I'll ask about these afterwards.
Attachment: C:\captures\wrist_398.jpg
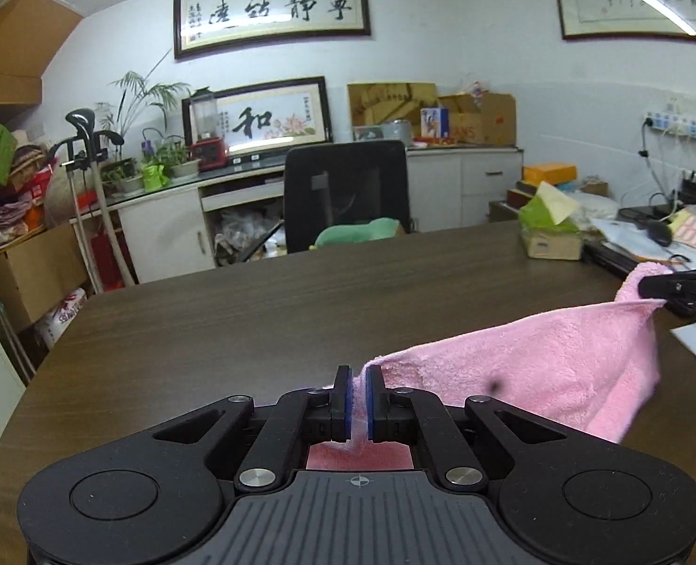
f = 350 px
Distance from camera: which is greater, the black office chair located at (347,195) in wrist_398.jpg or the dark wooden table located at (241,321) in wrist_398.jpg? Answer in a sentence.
When the black office chair located at (347,195) in wrist_398.jpg and the dark wooden table located at (241,321) in wrist_398.jpg are compared by camera distance, the farther is the black office chair.
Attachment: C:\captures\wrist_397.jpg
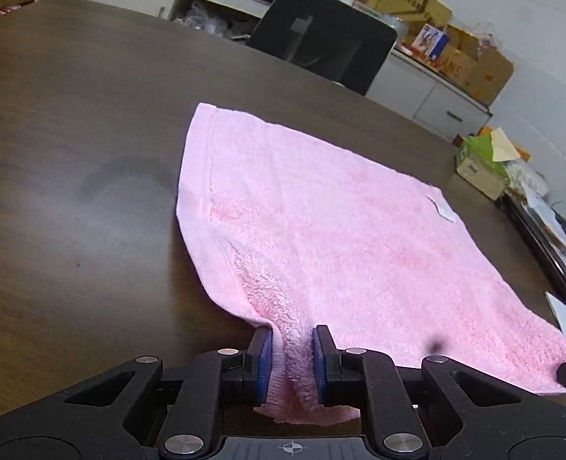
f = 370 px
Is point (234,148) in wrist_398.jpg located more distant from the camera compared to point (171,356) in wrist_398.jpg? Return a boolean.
true
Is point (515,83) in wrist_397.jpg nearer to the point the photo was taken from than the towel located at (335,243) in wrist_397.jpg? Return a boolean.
false
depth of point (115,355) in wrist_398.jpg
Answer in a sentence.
Seen from the camera, point (115,355) in wrist_398.jpg lies at a depth of 14.4 inches.
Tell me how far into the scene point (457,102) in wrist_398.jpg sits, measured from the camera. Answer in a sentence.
The z-distance from the camera to point (457,102) in wrist_398.jpg is 66.5 inches.
